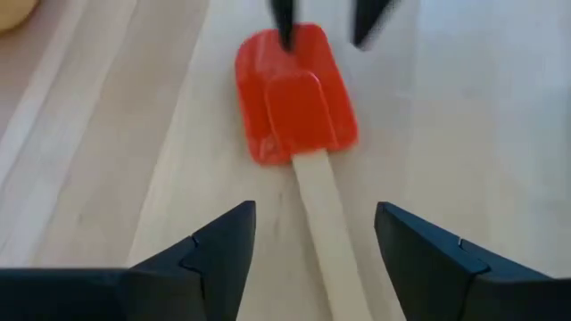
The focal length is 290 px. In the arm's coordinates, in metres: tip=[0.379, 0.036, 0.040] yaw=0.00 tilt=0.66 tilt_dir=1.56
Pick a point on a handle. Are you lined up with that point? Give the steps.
Handle: pixel (322, 233)
Going straight down, the gripper lands at: (306, 226)
Gap right in the picture ≈ 0.009 m
Gap up in the picture ≈ -0.003 m
Picture right, in the arm's axes = (cos(yaw), sin(yaw)) = (cos(0.00), sin(0.00)) = (1.000, 0.000)
Picture up, in the arm's axes = (-sin(yaw), cos(yaw)) = (0.000, 1.000)
Move = gap right × picture right + gap up × picture up = 0.009 × (1.000, 0.000) + (-0.003) × (0.000, 1.000) = (0.009, -0.003) m
Target = tip + move = (0.379, 0.036) + (0.009, -0.003) = (0.388, 0.033) m
Length of the move = √(0.009² + (-0.003)²) = 0.009 m
Lined up (within 0.02 m)? 0.009 < 0.02, so yes
